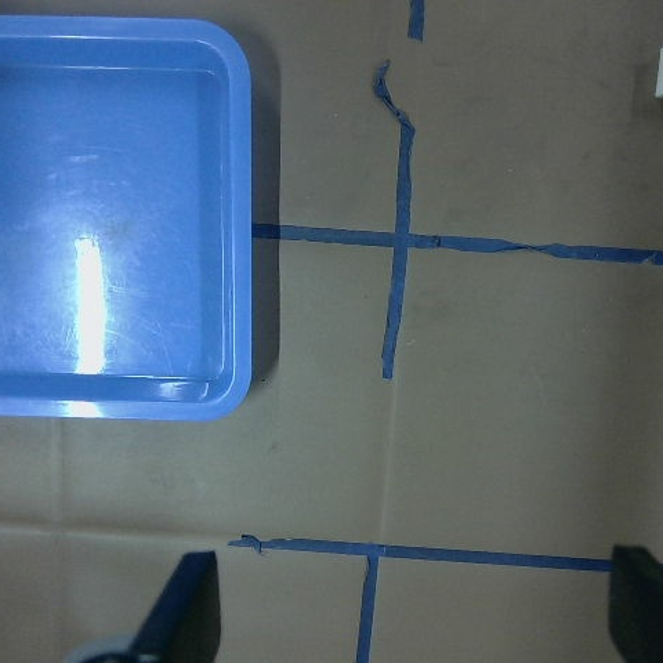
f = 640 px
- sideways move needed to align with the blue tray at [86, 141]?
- Something like 20.6 cm to the left.
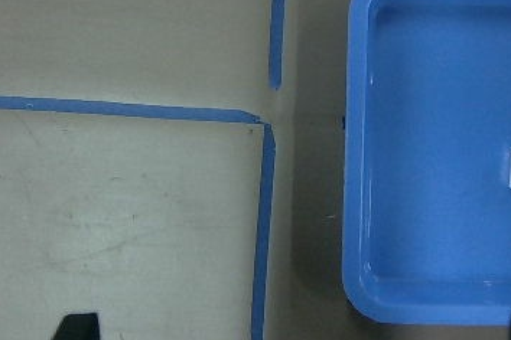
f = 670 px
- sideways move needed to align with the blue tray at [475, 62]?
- Something like 15.7 cm to the right.
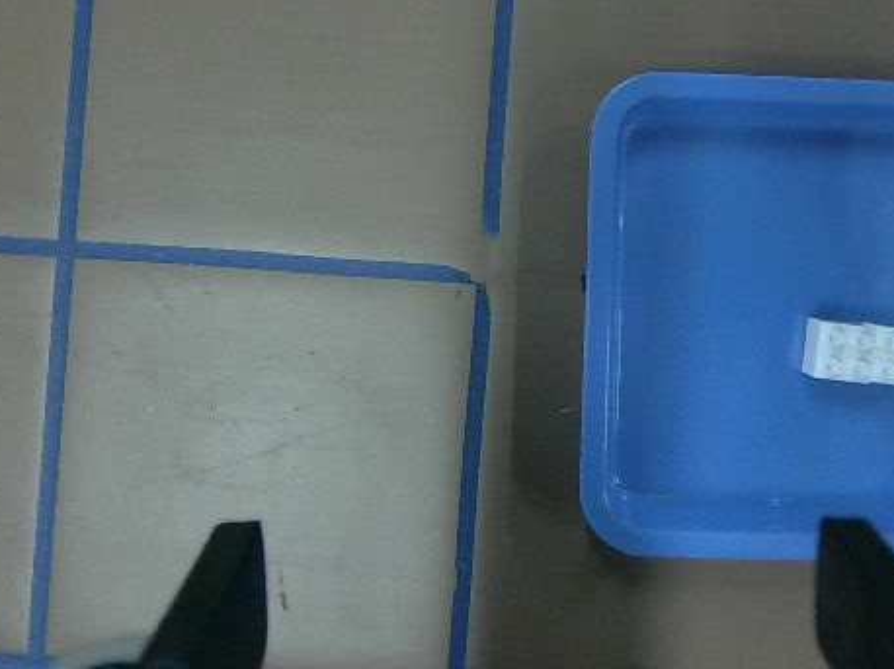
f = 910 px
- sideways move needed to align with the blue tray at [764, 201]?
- Something like 15.4 cm to the right.
